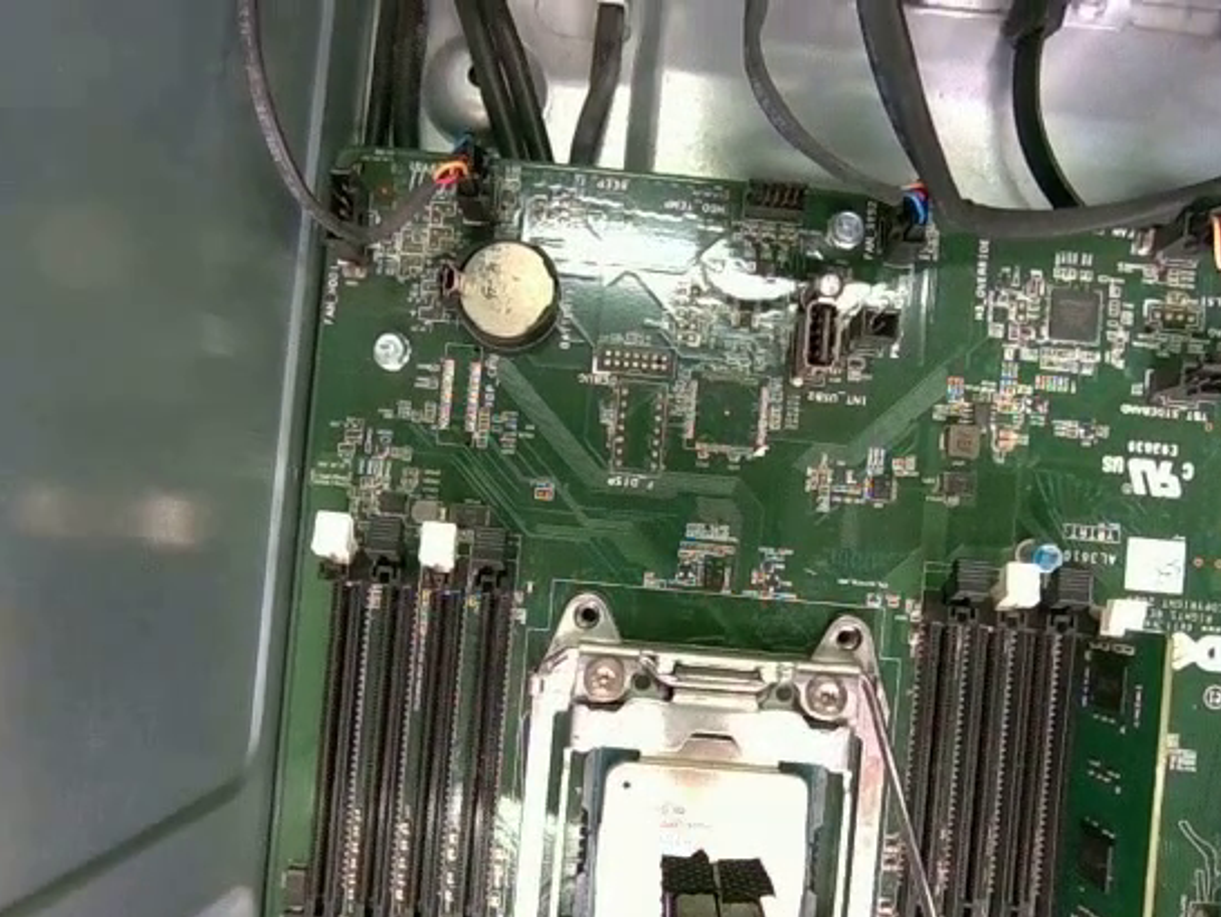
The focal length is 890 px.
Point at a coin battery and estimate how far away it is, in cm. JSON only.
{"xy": [504, 294], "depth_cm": 18.3}
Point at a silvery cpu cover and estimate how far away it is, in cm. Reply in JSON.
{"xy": [716, 698], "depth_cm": 18.3}
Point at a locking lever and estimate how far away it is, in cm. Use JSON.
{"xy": [911, 839], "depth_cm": 18.7}
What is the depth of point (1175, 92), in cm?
20.8
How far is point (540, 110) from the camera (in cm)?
20.4
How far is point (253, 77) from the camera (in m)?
0.147
